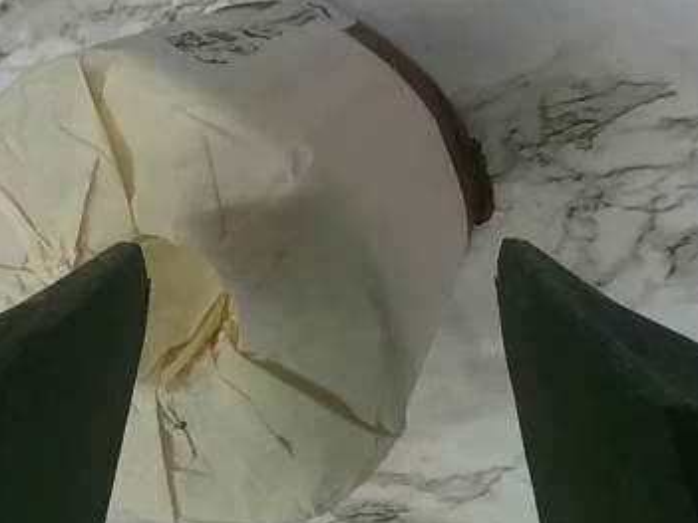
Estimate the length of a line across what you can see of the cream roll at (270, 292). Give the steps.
True size ≈ 10.4 cm
Edges: (71, 54), (395, 441)
Apparent size = √((395 - 71)² + (441 - 54)²) = 505 px
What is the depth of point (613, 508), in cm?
8.2
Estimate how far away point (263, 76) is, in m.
0.166
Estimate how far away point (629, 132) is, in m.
0.237
